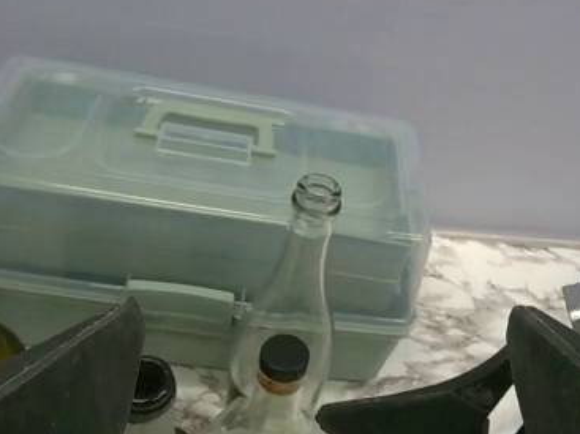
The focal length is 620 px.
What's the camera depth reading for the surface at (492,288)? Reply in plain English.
The distance between the lens and the surface at (492,288) is 77.2cm.
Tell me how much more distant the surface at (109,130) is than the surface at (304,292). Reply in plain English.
The surface at (109,130) is more remote from the camera than the surface at (304,292) by 11.2cm.
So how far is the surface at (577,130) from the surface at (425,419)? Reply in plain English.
The estimated distance from the surface at (425,419) to the surface at (577,130) is 56.3cm.
